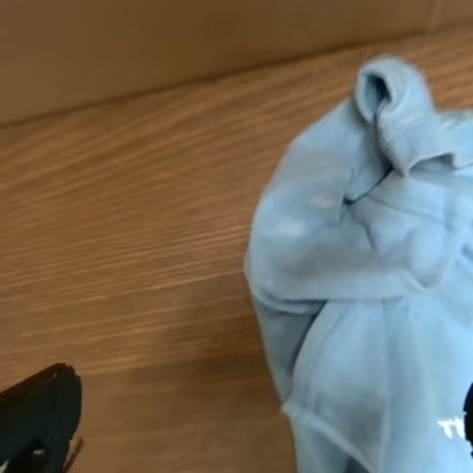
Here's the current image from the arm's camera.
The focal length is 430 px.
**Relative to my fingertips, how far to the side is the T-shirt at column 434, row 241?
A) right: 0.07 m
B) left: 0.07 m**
A) right: 0.07 m

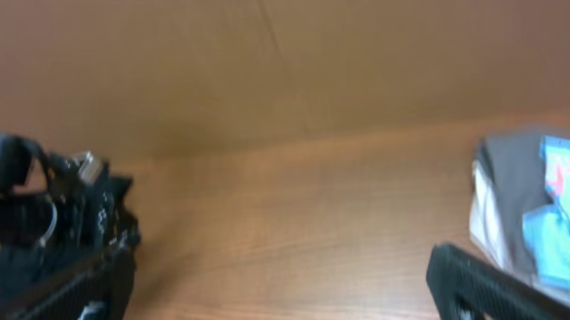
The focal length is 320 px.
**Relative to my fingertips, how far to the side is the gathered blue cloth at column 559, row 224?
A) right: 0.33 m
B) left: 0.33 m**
A) right: 0.33 m

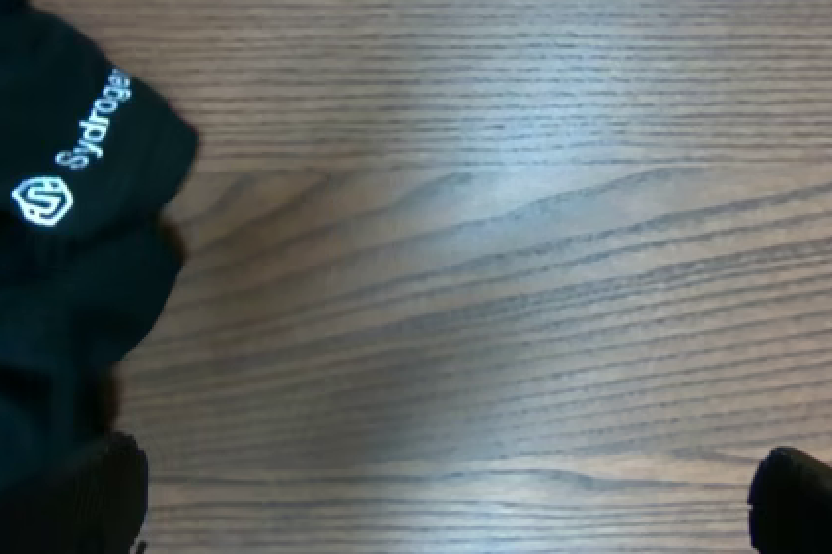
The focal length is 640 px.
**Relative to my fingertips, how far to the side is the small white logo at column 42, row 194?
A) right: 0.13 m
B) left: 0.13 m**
B) left: 0.13 m

